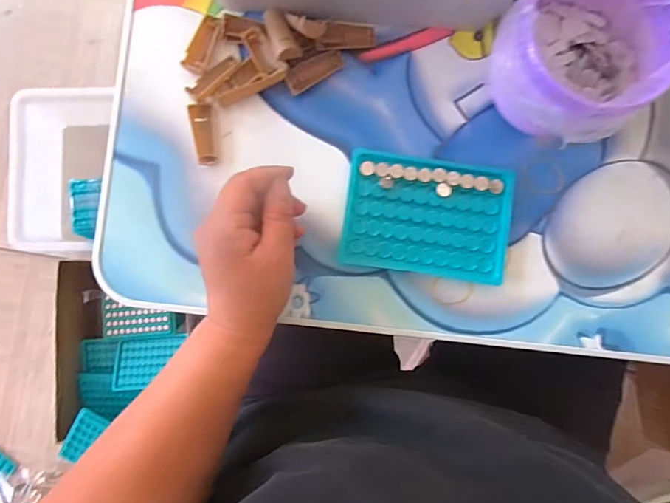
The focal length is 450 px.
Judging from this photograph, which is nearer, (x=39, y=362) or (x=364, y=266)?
(x=364, y=266)

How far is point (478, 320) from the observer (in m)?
0.368

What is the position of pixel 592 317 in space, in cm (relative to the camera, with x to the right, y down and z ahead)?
(20.7, 5.4, 37.0)

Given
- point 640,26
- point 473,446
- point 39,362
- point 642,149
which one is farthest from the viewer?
point 39,362

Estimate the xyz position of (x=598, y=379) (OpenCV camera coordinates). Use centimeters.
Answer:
(25.9, 12.6, 45.1)

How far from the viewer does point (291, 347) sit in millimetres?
559

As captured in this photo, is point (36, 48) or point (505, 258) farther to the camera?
point (36, 48)

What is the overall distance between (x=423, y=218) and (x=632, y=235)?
171 mm

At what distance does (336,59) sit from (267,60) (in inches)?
2.29

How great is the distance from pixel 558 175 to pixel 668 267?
4.45 inches

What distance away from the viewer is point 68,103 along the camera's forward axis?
873 mm

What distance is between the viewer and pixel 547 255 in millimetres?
374

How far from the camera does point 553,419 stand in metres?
0.461

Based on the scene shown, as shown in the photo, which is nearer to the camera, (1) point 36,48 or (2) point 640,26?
(2) point 640,26

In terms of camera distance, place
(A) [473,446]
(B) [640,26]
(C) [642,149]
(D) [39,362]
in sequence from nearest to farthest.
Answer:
(A) [473,446]
(B) [640,26]
(C) [642,149]
(D) [39,362]

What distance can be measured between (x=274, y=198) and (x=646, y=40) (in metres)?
0.284

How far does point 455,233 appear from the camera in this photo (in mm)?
369

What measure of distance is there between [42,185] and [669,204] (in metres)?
0.935

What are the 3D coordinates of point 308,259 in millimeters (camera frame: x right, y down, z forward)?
(-21, 7, 360)

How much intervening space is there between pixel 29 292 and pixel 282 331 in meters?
0.622

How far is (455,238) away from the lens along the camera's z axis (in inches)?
14.47

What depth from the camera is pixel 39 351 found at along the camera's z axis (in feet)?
2.861

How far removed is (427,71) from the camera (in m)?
0.384
